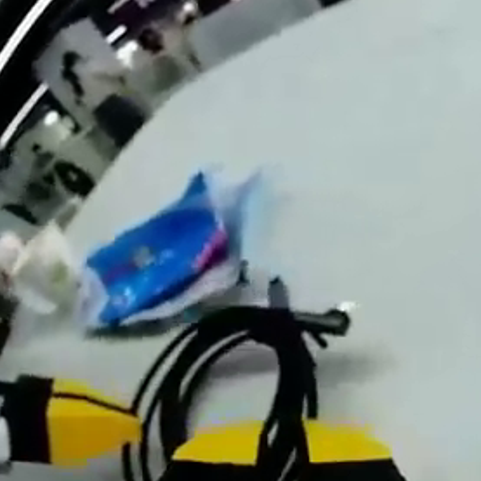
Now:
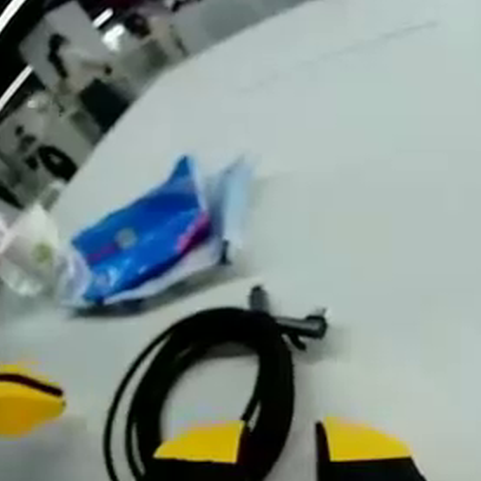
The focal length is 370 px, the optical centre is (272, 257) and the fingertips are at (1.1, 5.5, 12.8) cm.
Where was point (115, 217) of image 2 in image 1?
[131, 235]
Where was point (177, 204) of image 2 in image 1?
[194, 221]
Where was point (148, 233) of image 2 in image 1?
[165, 252]
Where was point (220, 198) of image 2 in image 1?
[237, 216]
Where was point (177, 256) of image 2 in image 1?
[195, 275]
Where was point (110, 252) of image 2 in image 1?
[126, 272]
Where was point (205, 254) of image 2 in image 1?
[223, 274]
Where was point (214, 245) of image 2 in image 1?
[232, 265]
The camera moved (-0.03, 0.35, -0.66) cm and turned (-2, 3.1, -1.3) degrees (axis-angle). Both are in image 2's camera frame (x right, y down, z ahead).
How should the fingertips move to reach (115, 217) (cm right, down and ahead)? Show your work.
In image 1: (131, 235)
Lens distortion: too large to triangulate
Depth ~ 28.9 cm
Right of the camera ~ -13.2 cm
Down from the camera ~ -3.3 cm
Offset = (right, down, depth) - fingertips = (-13.2, -3.3, 28.9) - (1.1, 5.5, 12.8) = (-14.3, -8.8, 16.1) cm
Is that point where the fingertips would close? no
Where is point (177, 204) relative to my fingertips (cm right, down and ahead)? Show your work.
In image 1: (194, 221)
Lens distortion: small
Without the rotation = (194, 221) rotated by (2, -3.1, 1.3) degrees = (173, 205)
Parallax in x = 173 - 177 = -4 px, too small to triangulate
Depth ~ 27.6 cm
Right of the camera ~ -7.3 cm
Down from the camera ~ -4.1 cm
Offset = (right, down, depth) - fingertips = (-7.3, -4.1, 27.6) - (1.1, 5.5, 12.8) = (-8.4, -9.6, 14.8) cm
Is that point where the fingertips would close? no
